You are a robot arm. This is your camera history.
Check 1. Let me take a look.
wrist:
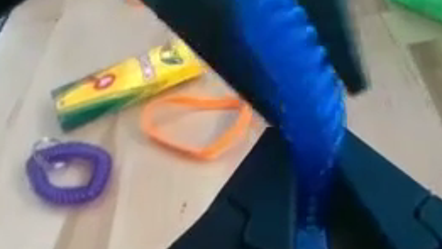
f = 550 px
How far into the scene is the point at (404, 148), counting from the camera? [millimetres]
289
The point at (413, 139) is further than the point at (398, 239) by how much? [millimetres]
228
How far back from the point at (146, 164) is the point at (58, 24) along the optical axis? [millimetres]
137
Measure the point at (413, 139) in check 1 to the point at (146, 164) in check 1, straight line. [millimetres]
150
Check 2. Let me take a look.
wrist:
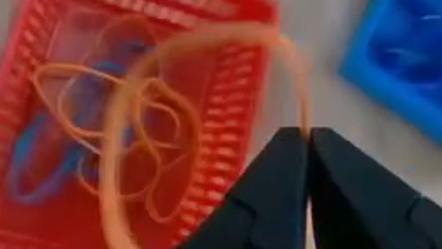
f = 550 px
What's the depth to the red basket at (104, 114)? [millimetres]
283
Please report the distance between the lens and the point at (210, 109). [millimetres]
295
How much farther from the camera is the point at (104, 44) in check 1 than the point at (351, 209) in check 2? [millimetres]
349
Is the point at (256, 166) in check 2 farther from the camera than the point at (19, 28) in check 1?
No.
